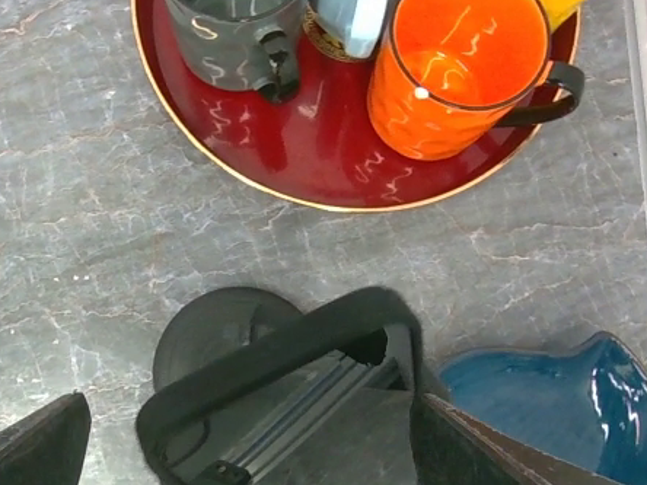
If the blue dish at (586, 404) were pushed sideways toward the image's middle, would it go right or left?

left

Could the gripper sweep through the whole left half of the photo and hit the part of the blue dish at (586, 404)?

no

